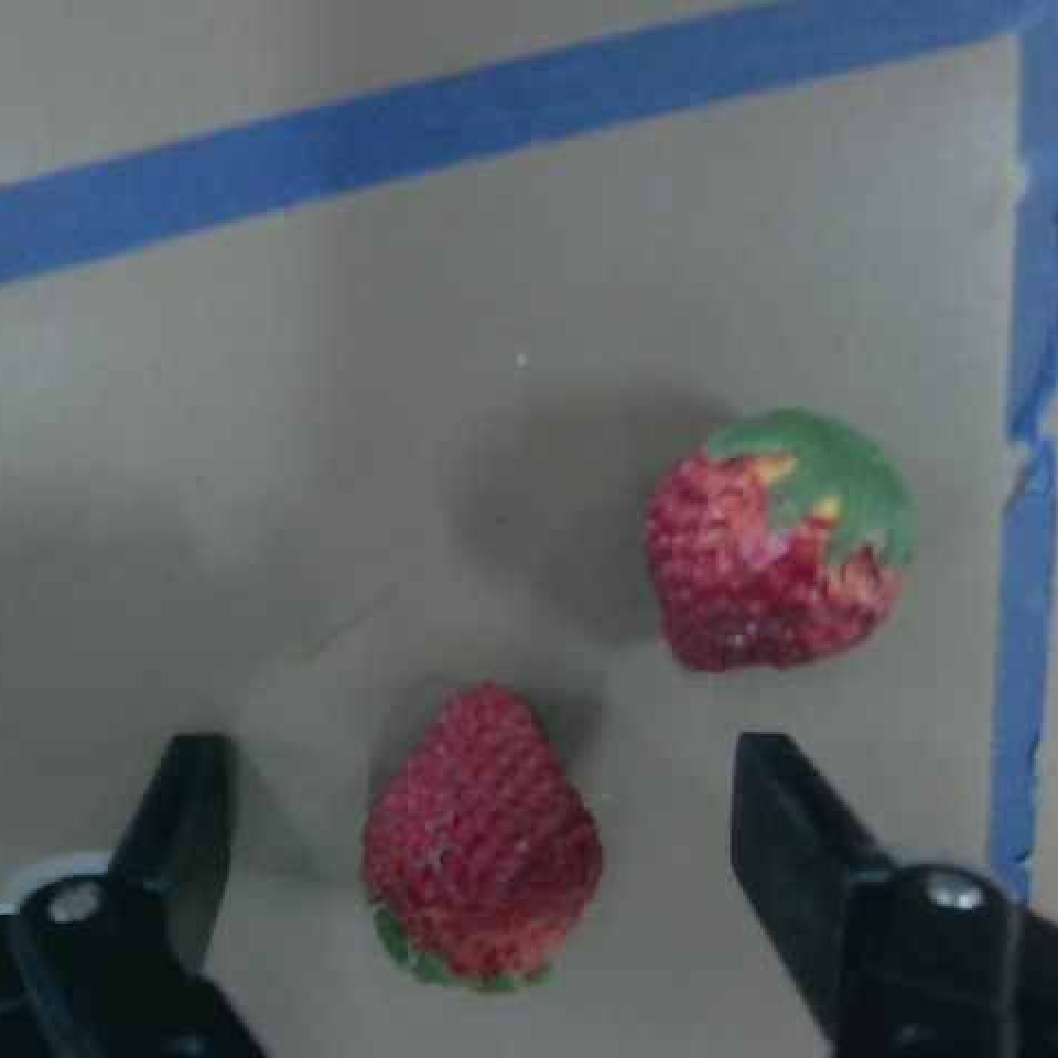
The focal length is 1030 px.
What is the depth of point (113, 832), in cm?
14.5
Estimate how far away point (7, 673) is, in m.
0.132
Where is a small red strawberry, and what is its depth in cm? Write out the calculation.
Position in the image: (779, 530)
Edges: (650, 570), (910, 509)
Apparent size = √((910 - 650)² + (570 - 509)²) = 267 px
Real size ≈ 3.2 cm
Depth = focal length · real size / apparent size = 1030 · 3.2 / 267 = 12.3 cm
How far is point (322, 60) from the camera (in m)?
0.113
